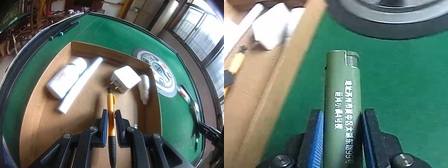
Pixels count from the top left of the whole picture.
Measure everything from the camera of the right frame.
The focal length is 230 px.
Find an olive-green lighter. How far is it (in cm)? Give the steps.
Location: (343, 118)
Edges: (325, 118), (359, 118)
Size in the image = 359 − 325 = 34 px
Real size ≈ 1.7 cm
Depth = focal length × real size / size in the image = 230 × 1.7 / 34 = 11.5 cm
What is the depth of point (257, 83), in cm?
26.6
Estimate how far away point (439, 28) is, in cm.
21.5
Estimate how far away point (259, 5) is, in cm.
33.6
